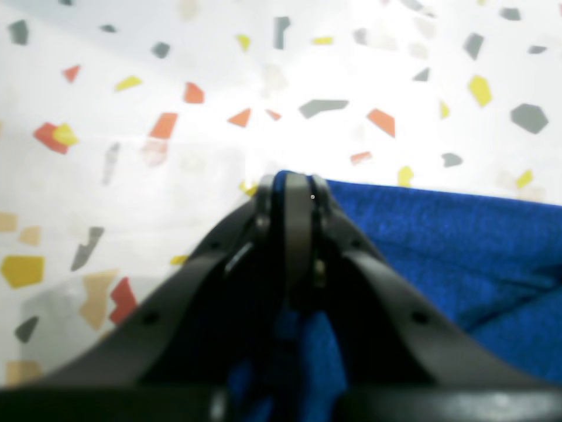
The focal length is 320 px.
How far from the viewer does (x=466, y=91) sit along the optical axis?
5.39 inches

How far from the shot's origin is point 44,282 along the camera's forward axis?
109 mm

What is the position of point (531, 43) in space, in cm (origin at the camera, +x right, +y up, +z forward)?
(11.6, 7.8, 14.3)

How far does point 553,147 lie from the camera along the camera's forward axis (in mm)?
138

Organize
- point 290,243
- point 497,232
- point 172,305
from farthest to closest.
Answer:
point 497,232 > point 290,243 > point 172,305

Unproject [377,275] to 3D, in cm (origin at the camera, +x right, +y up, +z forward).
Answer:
(2.3, -1.5, 7.4)

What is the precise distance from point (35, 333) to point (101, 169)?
59mm

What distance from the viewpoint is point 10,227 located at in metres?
0.110

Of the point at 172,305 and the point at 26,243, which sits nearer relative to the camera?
the point at 172,305

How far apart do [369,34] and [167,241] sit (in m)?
0.119

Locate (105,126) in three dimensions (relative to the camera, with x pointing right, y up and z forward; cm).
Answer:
(-6.4, 3.1, 11.7)

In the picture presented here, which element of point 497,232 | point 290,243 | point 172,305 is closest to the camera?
point 172,305

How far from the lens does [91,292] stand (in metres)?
0.110

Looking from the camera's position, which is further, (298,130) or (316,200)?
(298,130)

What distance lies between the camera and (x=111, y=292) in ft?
0.361

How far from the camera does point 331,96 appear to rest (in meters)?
0.131

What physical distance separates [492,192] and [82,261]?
161 mm

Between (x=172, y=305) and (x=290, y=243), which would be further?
(x=290, y=243)

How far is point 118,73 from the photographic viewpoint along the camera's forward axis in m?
0.120

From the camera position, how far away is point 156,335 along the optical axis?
0.059 metres

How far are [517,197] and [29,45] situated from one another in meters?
0.202

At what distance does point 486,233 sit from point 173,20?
0.145 m

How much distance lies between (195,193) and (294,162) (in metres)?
0.040
